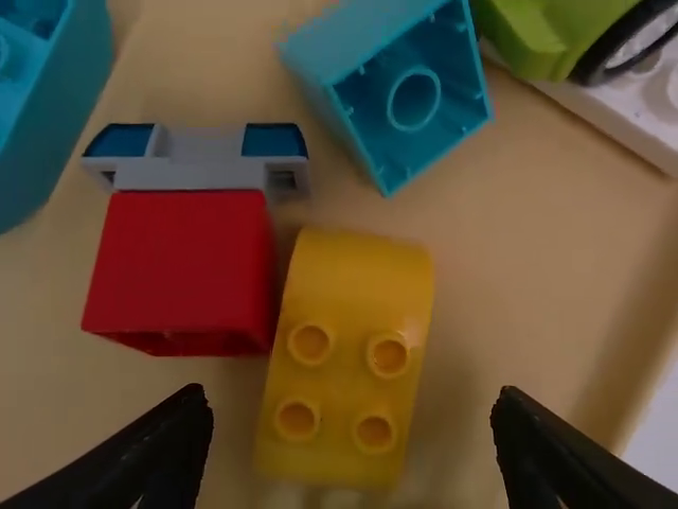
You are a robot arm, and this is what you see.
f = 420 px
Depth ordering question: the yellow block located at x=344, y=360 in front of the spot at x=193, y=372 relative to the camera?
A: No
B: Yes
B
the spot at x=207, y=300 further than 2 inches from cam
A: No
B: Yes
B
Please tell me the depth of the spot at x=270, y=40 as seen from the camera.
A: 4.2 inches
B: 0.7 inches
C: 1.2 inches
D: 2.3 inches
A
